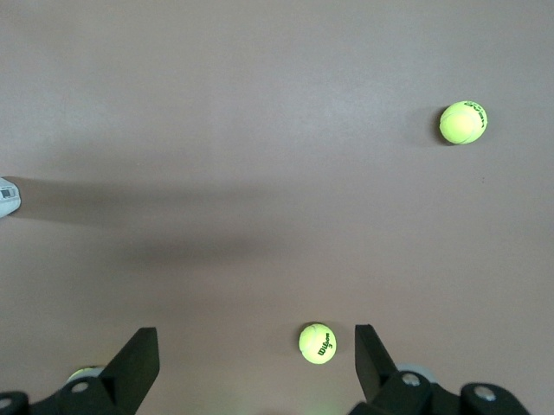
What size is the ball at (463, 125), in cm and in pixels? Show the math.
Actual size ≈ 6.5 cm
Opposite edges: (463, 101), (463, 143)
Apparent size = 143 - 101 = 42 px
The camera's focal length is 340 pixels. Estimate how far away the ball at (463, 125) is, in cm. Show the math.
Distance = focal length · actual size / apparent size = 340 · 6.5 / 42 = 52.6 cm
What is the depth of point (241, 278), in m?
0.632
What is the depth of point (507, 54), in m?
0.541
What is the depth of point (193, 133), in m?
0.579
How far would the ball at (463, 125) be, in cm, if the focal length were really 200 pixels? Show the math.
Distance = focal length · actual size / apparent size = 200 · 6.5 / 42 = 31.0 cm
